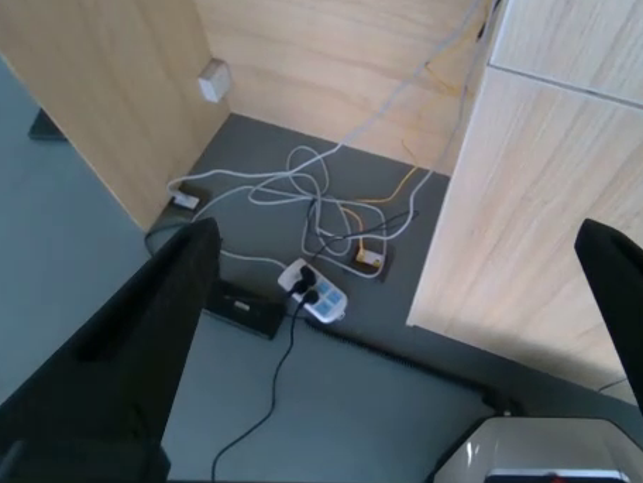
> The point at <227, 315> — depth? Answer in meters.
1.051 m.
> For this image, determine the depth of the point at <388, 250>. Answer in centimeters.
113.0 cm.
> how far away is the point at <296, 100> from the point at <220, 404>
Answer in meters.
0.739 m.
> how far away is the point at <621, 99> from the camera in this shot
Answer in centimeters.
39.7 cm.
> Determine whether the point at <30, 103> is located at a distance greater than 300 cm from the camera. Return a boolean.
False
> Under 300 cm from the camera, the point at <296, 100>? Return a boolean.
True
